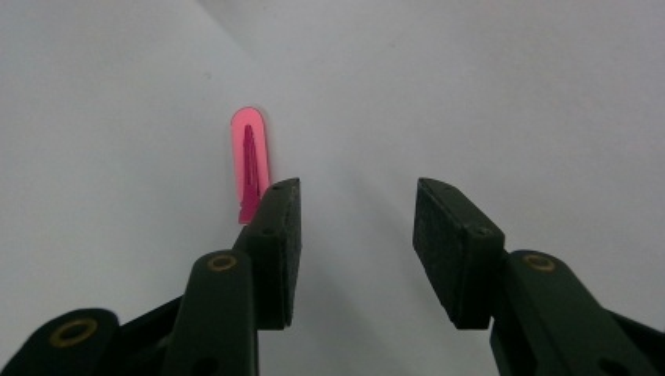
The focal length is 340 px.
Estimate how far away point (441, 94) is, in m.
0.14
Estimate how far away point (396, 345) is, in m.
0.14
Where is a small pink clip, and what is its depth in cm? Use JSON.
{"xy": [248, 129], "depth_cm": 14.8}
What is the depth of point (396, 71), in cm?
14.7
